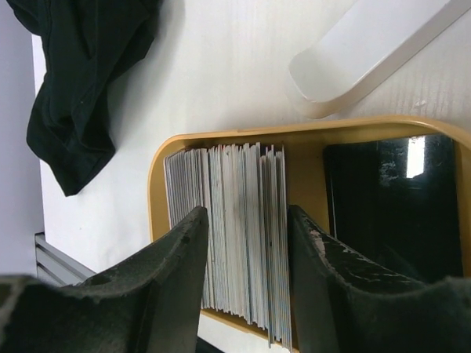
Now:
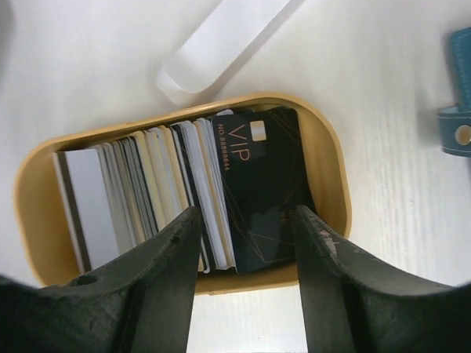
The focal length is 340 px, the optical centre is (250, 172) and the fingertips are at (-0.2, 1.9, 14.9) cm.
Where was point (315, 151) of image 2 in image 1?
out of view
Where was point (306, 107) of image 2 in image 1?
[466, 144]
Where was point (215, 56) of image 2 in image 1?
[355, 56]
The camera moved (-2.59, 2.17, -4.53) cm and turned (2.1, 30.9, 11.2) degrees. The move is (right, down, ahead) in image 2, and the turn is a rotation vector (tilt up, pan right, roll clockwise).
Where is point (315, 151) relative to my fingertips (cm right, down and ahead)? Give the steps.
Same point in image 1: out of view, so can't triangulate
Estimated depth ≈ 19.6 cm
Right of the camera = (x - centre x) × depth / focal length = (315 - 250) × 19.6 / 340 = 3.7 cm
Down from the camera = (y - centre y) × depth / focal length = (151 - 172) × 19.6 / 340 = -1.2 cm
From the fingertips = (right, down, depth) - fingertips = (3.7, -1.2, 19.6) - (-0.2, 1.9, 14.9) = (3.9, -3.1, 4.7) cm
Between the fingers? no
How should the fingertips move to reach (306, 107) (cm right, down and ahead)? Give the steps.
Same point in image 1: (466, 144)
Lens distortion: small
Without the rotation = (466, 144) rotated by (-2.1, -30.9, -11.2) degrees = (253, 141)
Disparity in x = 253 - 306 = -53 px
Pixels from centre = 253 - 250 = 3 px
Depth = (focal length × move right - pixels from centre × move ahead) / disparity = (340 × (-2.59) - 3 × (-4.53)) / (-53) = (-880.6 - (-13.59)) / (-53) = -867.01 / (-53) = 16.4 cm
Right of the camera = (x - centre x) × depth / focal length = (306 - 250) × 16.4 / 340 = 2.7 cm
Down from the camera = (y - centre y) × depth / focal length = (107 - 172) × 16.4 / 340 = -3.1 cm
From the fingertips = (right, down, depth) - fingertips = (2.7, -3.1, 16.4) - (-0.2, 1.9, 14.9) = (2.9, -5.0, 1.5) cm
Between the fingers? no
